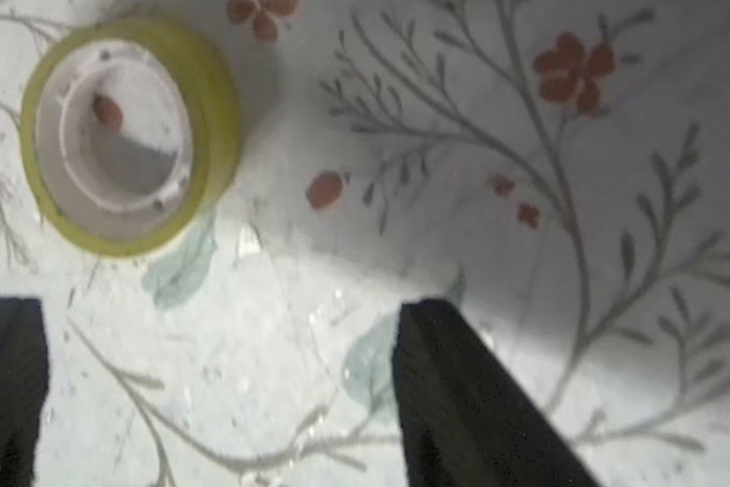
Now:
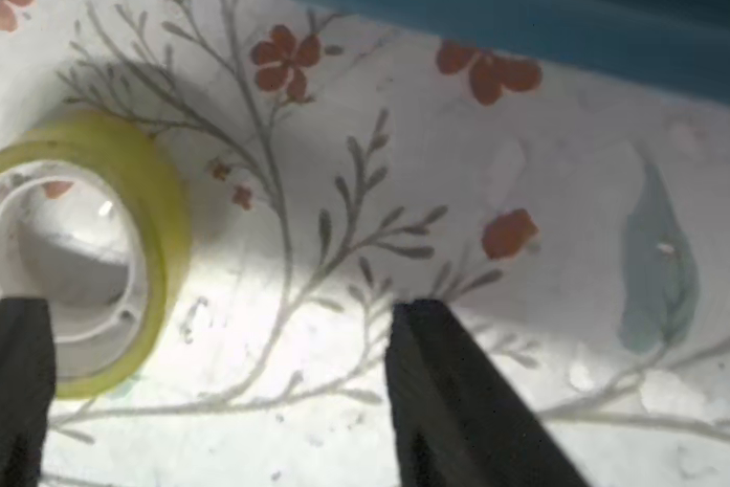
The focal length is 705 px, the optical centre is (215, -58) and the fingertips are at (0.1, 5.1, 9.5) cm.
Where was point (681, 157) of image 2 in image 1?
out of view
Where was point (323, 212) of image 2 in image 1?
[624, 234]
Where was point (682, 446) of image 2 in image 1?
out of view
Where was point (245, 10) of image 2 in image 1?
[525, 19]
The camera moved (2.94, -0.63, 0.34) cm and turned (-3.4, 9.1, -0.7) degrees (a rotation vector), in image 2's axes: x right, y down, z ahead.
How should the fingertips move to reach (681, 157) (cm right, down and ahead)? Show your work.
Match in image 1: out of view, so can't triangulate
Depth ≈ 11.7 cm
Right of the camera ≈ 7.7 cm
Down from the camera ≈ 3.3 cm
Offset = (right, down, depth) − fingertips = (7.7, 3.3, 11.7) − (0.1, 5.1, 9.5) = (7.6, -1.8, 2.2) cm
Between the fingers? no
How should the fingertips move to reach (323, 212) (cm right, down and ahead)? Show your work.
Match in image 1: (624, 234)
Lens distortion: small
With the camera's turn undone = (624, 234) rotated by (3.4, -9.1, 0.7) degrees = (476, 171)
Disparity in x = 476 − 323 = 153 px
Pixels from centre = 476 − 215 = 261 px
Depth = (focal length × move right − pixels from centre × move ahead) / disparity = (705 × 2.94 − 261 × 0.34) / 153 = (2072.7 − 88.74) / 153 = 1983.96 / 153 = 13.0 cm
Right of the camera ≈ 2.0 cm
Down from the camera ≈ 4.6 cm
Offset = (right, down, depth) − fingertips = (2.0, 4.6, 13.0) − (0.1, 5.1, 9.5) = (1.9, -0.5, 3.5) cm
Between the fingers? no
